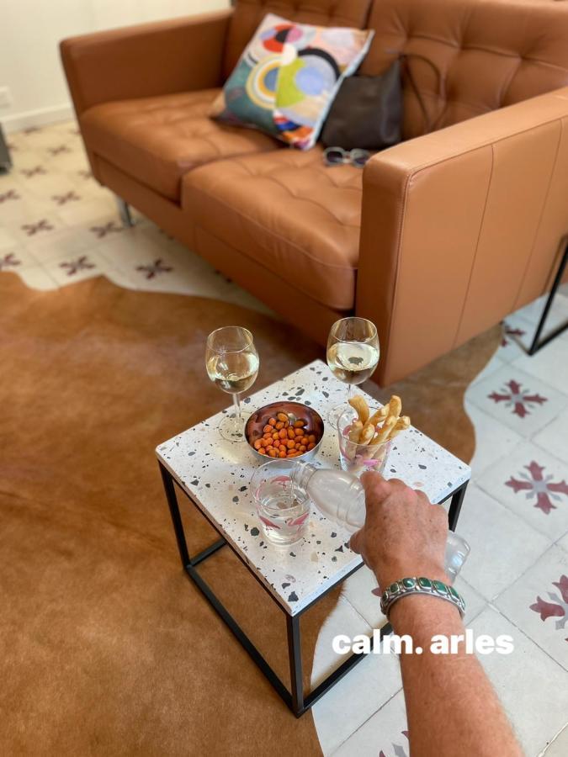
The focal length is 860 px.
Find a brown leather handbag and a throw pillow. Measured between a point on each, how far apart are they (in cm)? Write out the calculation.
Brown leather handbag: at (374, 108), depth ≈ 238.4 cm
Throw pillow: at (290, 77), depth ≈ 249.1 cm
Difference in the image plane ≈ 26.2 cm
Depth difference = 249.1 - 238.4 = 10.7 cm
Total distance = √(difference in the image plane² + depth difference²) = √(26.2² + 10.7²) = 28.3 cm
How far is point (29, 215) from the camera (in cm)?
323.9
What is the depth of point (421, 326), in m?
1.996
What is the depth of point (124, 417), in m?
2.219
